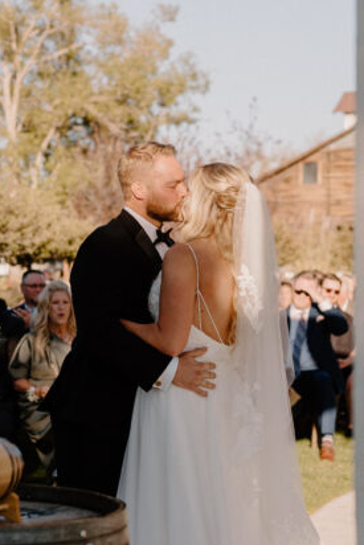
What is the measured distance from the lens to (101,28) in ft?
170

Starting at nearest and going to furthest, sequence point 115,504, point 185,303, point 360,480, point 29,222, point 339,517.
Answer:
point 360,480 → point 115,504 → point 185,303 → point 339,517 → point 29,222

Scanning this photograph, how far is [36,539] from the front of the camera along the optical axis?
2.41 m

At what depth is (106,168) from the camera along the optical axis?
48004mm

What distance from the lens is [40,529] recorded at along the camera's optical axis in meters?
2.42

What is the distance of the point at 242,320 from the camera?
490cm

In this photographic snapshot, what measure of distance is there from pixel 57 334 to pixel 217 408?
5.14 metres

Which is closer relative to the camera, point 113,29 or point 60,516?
point 60,516

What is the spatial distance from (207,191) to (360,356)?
2926 mm

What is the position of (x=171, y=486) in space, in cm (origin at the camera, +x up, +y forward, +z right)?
(-80, 473, -4)

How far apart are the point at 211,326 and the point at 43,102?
47.4m

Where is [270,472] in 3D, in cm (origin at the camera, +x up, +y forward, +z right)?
(-77, 481, 34)

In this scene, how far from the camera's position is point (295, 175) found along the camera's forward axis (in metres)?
57.2

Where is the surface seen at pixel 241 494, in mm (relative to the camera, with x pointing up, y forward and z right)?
(-834, 4750, 225)

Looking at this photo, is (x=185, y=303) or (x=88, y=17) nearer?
(x=185, y=303)

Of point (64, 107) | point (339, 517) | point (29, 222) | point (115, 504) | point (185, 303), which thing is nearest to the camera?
point (115, 504)

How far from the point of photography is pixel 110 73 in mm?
51883

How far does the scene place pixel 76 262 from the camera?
199 inches

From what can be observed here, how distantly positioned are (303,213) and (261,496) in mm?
51046

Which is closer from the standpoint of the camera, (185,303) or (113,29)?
(185,303)

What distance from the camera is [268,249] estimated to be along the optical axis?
4901mm

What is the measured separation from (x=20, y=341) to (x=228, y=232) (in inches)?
209

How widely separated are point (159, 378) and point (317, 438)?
816 centimetres
